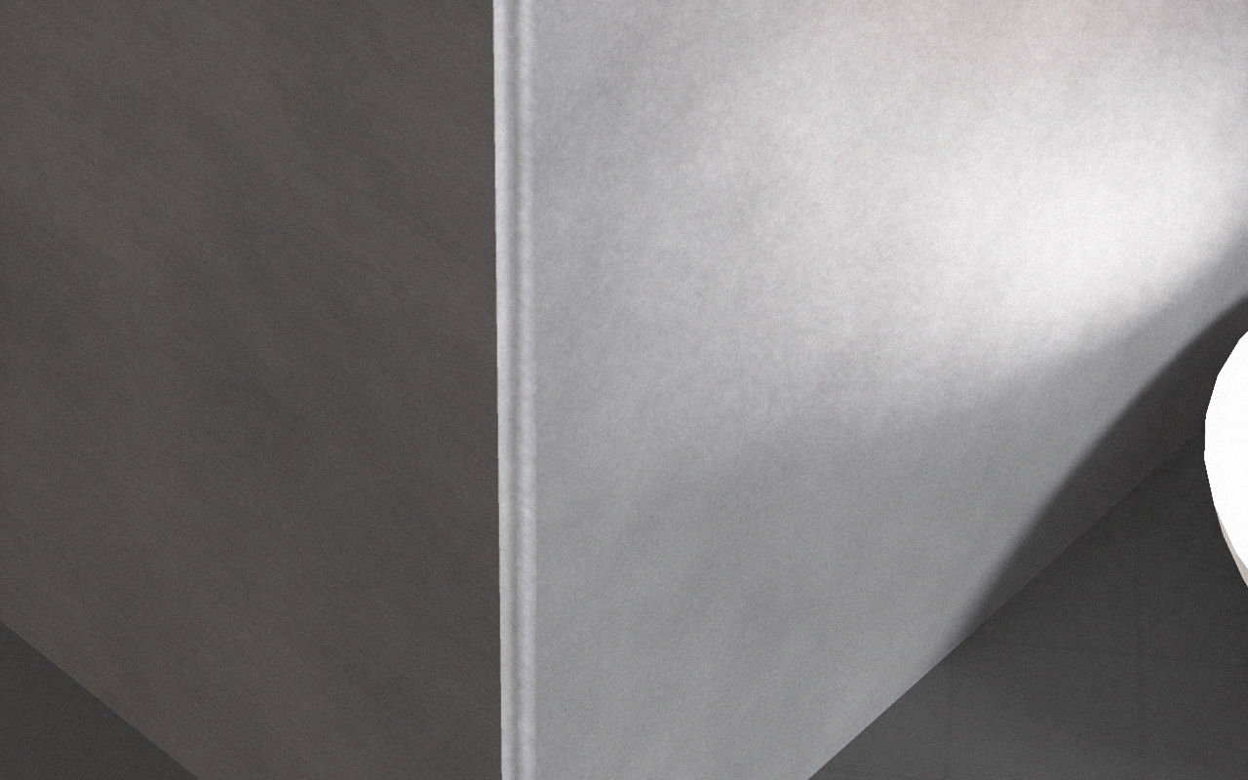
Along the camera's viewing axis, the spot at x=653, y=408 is 44cm out.
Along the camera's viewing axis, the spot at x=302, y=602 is 48cm out.
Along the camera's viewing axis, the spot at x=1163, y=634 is 58cm out.
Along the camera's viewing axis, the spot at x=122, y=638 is 54cm out.
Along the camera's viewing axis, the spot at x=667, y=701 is 49cm out.
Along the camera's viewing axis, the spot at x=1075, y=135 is 50cm out.
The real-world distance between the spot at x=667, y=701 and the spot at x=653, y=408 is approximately 7cm.
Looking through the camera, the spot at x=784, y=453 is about 48cm away.
